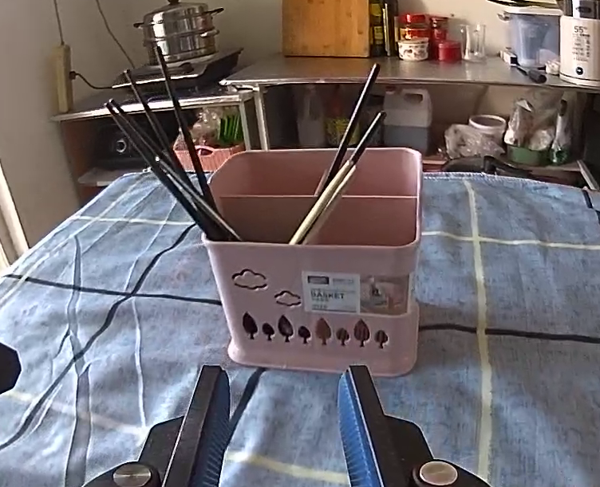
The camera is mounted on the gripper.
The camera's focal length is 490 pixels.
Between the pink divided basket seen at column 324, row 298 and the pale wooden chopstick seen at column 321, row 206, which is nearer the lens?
the pale wooden chopstick
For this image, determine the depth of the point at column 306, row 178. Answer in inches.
~15.4 inches
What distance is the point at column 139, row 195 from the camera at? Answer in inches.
~27.8 inches
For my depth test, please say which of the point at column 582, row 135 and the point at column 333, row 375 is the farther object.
the point at column 582, row 135
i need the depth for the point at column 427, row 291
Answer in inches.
~17.1 inches
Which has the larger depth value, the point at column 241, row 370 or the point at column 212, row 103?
the point at column 212, row 103
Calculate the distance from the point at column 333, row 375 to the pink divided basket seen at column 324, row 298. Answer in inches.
~2.5 inches
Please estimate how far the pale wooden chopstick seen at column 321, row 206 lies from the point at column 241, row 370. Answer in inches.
~6.2 inches
